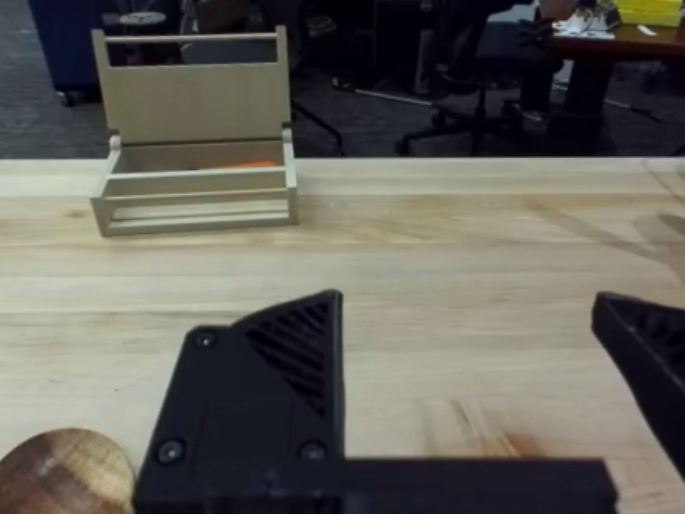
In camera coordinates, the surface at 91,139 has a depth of 2.7 m.
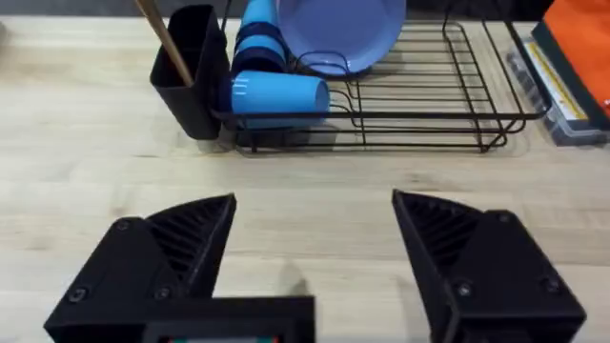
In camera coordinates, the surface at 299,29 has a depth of 0.5 m.
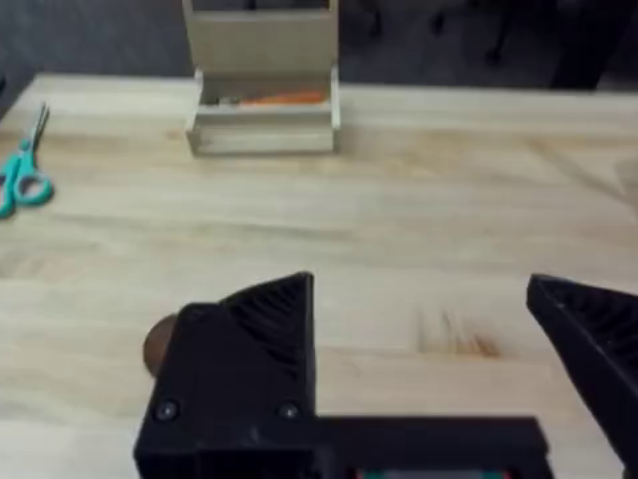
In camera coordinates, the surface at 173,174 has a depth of 0.6 m.
